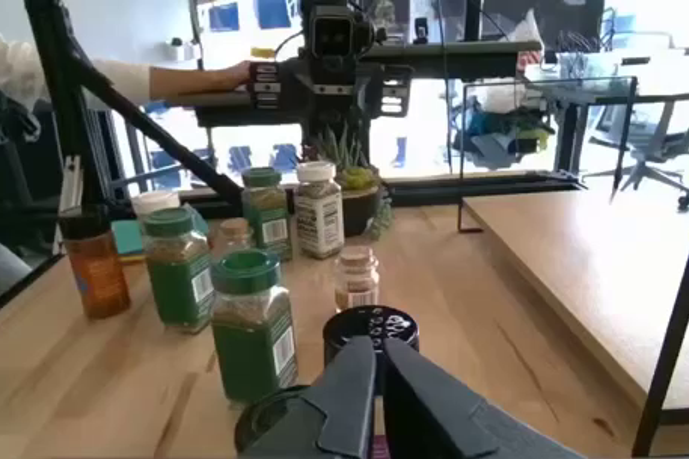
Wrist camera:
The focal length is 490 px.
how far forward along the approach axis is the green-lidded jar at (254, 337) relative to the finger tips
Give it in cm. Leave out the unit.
18.3
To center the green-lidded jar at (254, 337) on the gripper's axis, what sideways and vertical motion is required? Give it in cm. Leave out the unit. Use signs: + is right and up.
-6.1, -9.2
